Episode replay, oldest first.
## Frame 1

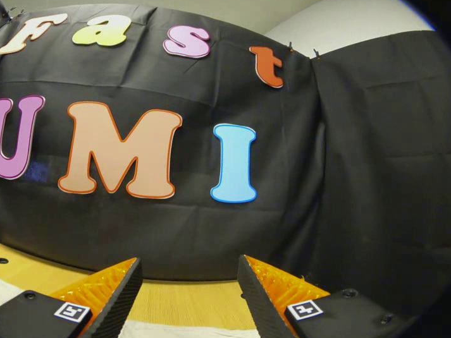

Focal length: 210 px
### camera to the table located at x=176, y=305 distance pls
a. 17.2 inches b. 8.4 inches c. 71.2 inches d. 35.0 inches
a

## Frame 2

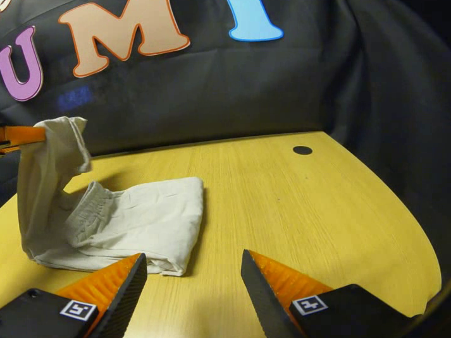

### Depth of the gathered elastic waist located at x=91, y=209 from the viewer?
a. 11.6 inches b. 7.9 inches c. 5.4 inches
a

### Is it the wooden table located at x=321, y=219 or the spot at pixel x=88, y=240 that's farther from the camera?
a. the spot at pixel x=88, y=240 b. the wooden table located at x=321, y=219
b

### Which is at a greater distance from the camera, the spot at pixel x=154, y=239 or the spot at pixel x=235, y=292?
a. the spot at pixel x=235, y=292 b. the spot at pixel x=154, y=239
b

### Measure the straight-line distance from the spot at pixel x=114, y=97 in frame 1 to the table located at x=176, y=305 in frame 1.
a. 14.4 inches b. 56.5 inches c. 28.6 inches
c

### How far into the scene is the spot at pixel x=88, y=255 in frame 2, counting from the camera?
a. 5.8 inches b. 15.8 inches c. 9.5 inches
c

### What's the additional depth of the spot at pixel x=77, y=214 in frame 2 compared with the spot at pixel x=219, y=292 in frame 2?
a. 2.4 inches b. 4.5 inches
a

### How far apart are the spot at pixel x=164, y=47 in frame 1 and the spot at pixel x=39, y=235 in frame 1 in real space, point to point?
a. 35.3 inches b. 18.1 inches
a

